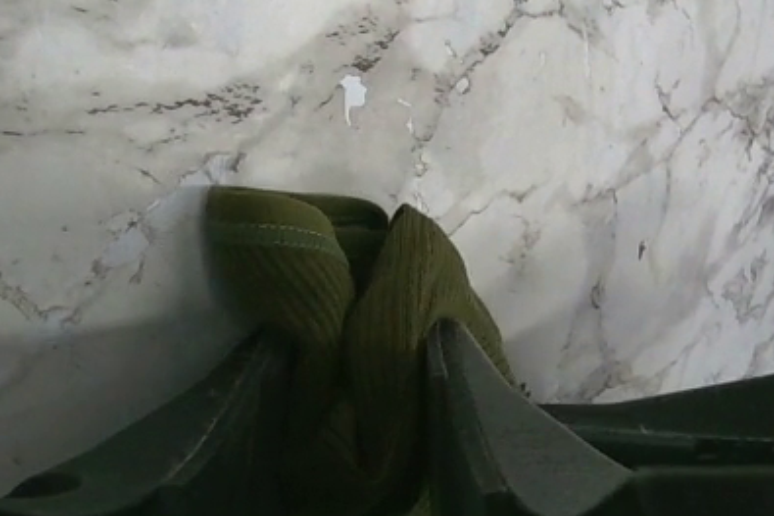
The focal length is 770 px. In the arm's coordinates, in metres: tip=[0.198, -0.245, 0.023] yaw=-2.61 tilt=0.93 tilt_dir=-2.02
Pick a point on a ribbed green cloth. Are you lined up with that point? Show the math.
Ribbed green cloth: pixel (351, 281)
Where the gripper would land if lowered straight down: (307, 313)
Gap right in the image ≈ -0.002 m
Gap up in the image ≈ 0.013 m
Image right, in the arm's axes = (cos(yaw), sin(yaw)) = (cos(-2.61), sin(-2.61)) = (-0.862, -0.507)
Image up, in the arm's axes = (-sin(yaw), cos(yaw)) = (0.507, -0.862)
Move = gap right × image right + gap up × image up = -0.002 × (-0.862, -0.507) + 0.013 × (0.507, -0.862) = (0.008, -0.010) m
New position = tip + move = (0.198, -0.245) + (0.008, -0.010) = (0.206, -0.255) m
Distance to move = √(0.008² + (-0.010)²) = 0.013 m
Lined up (within 0.02 m)? 0.013 < 0.02, so yes
